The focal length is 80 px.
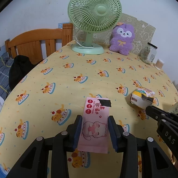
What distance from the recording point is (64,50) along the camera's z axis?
37.7 centimetres

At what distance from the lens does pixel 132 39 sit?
0.396 metres

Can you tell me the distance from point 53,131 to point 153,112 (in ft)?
0.583

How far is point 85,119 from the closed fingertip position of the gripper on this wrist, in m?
0.017

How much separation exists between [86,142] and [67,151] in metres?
0.043

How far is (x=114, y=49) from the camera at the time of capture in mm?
441

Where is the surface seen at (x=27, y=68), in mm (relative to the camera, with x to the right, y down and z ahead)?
(-502, -179, 546)

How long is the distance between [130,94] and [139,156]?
15.8cm

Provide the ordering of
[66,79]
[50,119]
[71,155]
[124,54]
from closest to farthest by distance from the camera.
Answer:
1. [71,155]
2. [50,119]
3. [66,79]
4. [124,54]

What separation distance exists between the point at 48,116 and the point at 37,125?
1.10 inches

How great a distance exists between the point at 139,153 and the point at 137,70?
32.6cm

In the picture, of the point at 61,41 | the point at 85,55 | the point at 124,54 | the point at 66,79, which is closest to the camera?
the point at 66,79

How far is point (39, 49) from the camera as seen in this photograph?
60.6cm

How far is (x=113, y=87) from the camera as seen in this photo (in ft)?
0.710

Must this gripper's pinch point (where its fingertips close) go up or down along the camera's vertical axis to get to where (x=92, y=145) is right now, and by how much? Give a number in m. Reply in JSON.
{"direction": "down", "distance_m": 0.030}

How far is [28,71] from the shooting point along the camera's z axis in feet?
1.833

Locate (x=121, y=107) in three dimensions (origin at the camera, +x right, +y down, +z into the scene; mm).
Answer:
(70, 40, 172)

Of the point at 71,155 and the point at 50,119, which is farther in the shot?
the point at 50,119

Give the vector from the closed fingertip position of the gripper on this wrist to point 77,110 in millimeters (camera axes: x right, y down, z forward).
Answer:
(-31, -5, 31)

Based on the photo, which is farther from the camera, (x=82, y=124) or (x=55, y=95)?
(x=55, y=95)

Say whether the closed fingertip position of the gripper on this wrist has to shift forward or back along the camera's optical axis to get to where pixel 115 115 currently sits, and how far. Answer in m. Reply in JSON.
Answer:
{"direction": "forward", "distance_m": 0.030}

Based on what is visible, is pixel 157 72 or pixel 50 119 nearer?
pixel 50 119

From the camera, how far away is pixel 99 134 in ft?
0.335

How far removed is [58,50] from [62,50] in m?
0.022

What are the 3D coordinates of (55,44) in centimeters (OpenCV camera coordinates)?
(-27.5, -35.6, 57.3)

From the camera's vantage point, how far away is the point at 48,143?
62 millimetres

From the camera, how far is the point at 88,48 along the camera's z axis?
370 mm
